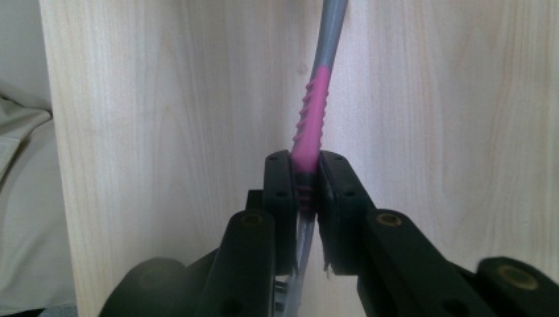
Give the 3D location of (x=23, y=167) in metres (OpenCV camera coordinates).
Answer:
(-0.206, 0.007, 0.229)

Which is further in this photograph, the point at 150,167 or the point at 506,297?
the point at 150,167

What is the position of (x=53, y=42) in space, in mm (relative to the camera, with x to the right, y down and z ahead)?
(-133, -68, 167)

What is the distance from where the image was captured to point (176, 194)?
174 millimetres

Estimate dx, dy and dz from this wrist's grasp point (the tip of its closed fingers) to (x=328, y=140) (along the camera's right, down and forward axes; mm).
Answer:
(21, -17, 58)

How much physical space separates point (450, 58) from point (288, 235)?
151 millimetres

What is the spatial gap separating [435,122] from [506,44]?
5.9 cm

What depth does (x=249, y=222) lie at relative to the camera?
7.2 centimetres

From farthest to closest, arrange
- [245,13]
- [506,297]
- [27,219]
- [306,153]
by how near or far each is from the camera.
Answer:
1. [27,219]
2. [245,13]
3. [306,153]
4. [506,297]

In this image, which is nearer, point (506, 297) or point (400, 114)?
point (506, 297)

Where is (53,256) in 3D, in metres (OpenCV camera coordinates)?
(-0.189, 0.083, 0.239)

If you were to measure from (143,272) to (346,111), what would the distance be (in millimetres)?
139

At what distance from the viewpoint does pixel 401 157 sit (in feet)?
0.56

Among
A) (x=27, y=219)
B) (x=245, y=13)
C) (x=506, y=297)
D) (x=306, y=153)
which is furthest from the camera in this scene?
(x=27, y=219)

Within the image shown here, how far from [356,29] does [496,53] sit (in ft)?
0.27

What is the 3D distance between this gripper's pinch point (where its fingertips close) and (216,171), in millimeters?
75

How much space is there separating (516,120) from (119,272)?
0.847 feet

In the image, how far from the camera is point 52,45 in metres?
0.17

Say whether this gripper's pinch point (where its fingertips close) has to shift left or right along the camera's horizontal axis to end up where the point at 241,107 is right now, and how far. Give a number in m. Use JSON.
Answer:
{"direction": "left", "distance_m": 0.031}

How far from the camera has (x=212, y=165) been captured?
172mm

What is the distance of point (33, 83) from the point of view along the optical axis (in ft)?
0.70

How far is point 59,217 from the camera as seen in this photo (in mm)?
235

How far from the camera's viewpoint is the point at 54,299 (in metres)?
0.24

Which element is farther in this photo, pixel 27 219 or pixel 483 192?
pixel 27 219

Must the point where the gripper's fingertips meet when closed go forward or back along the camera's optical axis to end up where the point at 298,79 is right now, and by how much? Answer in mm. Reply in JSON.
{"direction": "forward", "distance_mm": 55}

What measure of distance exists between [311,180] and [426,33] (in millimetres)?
126

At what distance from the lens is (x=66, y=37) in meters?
0.17
